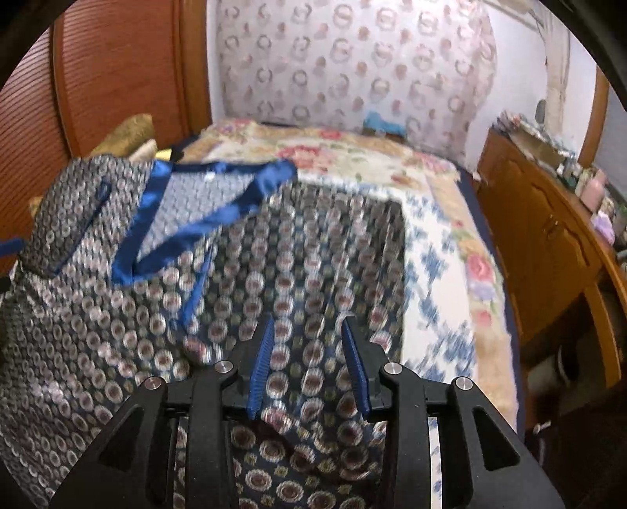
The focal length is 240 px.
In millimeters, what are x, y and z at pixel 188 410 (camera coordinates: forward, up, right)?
(60, -50, -39)

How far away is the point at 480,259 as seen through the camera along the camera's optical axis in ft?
2.007

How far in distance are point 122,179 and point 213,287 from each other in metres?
0.293

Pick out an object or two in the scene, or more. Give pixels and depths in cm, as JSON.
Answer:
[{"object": "bed", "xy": [443, 235], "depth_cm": 24.9}]

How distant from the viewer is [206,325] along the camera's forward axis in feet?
0.533

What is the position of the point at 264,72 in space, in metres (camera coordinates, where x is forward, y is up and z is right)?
(1.542, 1.563, -0.363)

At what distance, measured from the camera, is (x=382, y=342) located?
0.504 ft

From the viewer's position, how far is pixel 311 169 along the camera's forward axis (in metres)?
0.926

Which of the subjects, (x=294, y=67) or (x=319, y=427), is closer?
(x=319, y=427)

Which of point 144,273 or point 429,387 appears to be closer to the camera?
point 429,387

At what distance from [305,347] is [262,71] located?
2.171 m

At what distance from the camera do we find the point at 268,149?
1.063 m

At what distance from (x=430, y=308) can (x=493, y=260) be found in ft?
2.203

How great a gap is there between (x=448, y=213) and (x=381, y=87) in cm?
133.2

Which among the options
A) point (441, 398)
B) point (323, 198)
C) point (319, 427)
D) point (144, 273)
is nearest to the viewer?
point (441, 398)

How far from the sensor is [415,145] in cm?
164.2

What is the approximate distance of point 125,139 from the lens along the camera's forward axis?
315 mm

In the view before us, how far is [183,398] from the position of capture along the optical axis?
6.2 cm
